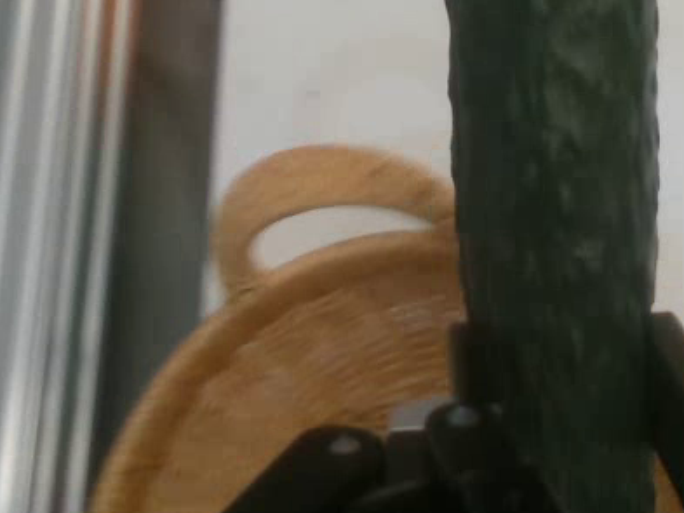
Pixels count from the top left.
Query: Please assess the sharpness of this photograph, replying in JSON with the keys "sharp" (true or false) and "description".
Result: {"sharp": false, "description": "The image is soft and noticeably blurred."}
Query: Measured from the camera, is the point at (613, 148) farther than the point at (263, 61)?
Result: Nope
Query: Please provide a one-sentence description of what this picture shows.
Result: A dark green cucumber is held between the dark jaws of a gripper, with a round, tan woven basket with a looped handle on a pale surface behind it.
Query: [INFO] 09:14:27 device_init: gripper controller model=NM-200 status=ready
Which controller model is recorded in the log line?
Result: The recorded controller model is NM-200.
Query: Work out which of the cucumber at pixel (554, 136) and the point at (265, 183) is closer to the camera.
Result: cucumber at pixel (554, 136)
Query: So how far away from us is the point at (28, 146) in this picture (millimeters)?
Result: 580
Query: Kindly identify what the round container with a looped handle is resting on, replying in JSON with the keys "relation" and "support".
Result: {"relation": "on", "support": "pale, whitish surface"}
